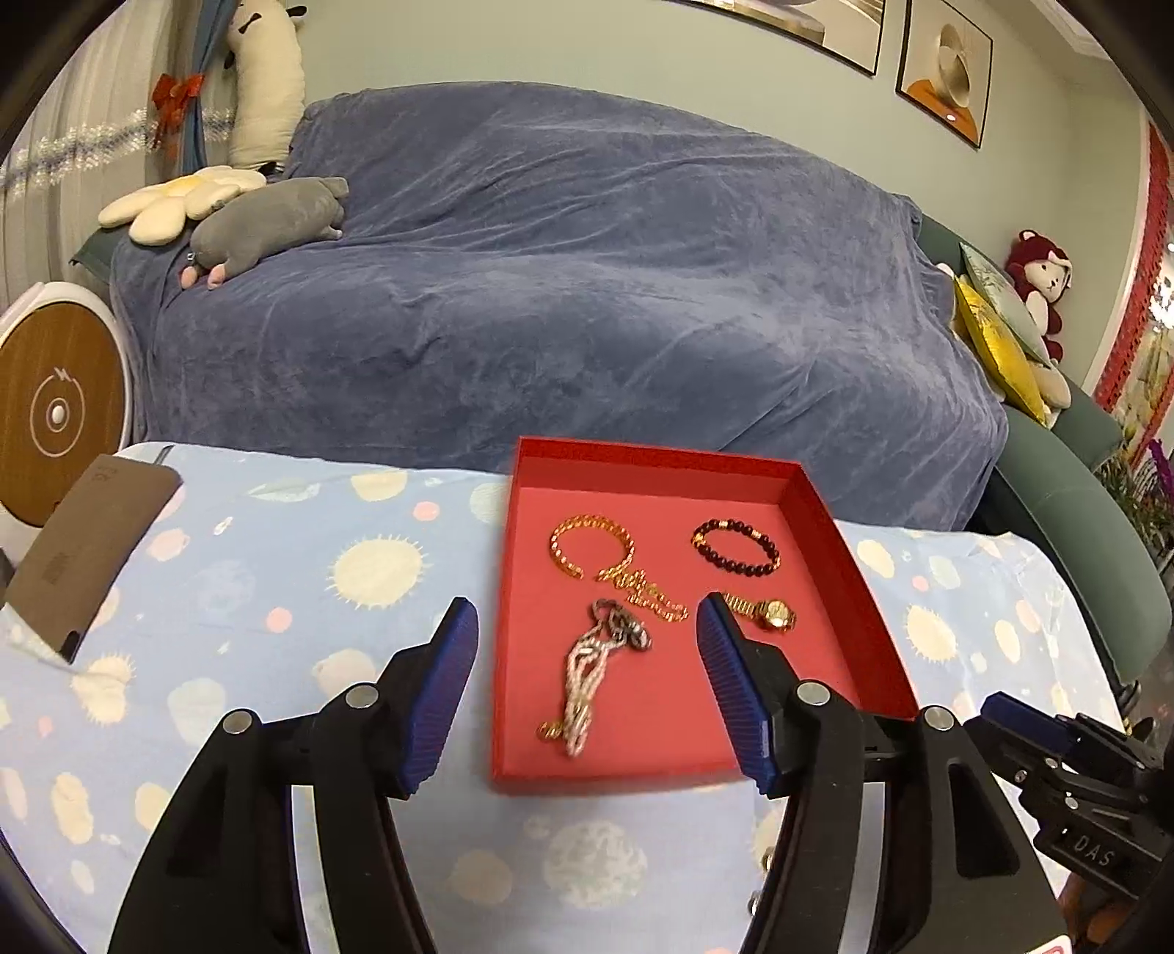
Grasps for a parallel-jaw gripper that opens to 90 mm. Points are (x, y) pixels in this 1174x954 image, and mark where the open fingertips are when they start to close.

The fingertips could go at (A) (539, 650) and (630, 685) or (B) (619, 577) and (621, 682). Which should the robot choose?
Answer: A

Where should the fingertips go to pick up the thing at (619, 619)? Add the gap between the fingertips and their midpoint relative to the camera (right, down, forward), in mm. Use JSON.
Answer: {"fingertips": [[552, 649], [619, 691]], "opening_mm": 46, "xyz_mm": [-3, 101, 247]}

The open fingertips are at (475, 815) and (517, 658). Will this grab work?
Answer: Yes

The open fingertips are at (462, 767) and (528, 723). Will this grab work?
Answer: Yes

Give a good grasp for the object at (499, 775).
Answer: [[463, 766], [528, 733]]

